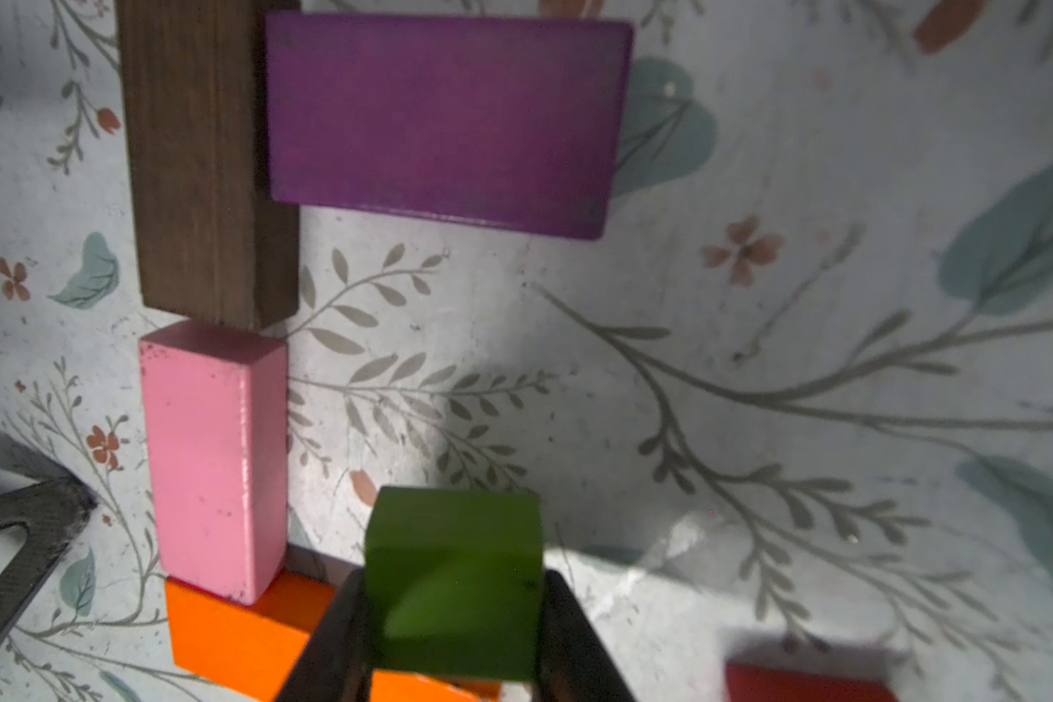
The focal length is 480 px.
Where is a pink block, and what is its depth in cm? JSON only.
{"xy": [211, 459], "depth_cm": 10.8}
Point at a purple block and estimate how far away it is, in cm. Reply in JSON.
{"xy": [449, 124], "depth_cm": 7.5}
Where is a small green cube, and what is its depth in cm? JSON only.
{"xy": [452, 533], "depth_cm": 7.7}
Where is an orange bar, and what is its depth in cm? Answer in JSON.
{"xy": [234, 636], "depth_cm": 12.2}
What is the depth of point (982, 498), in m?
0.080
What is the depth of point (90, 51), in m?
0.107
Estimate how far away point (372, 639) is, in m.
0.084
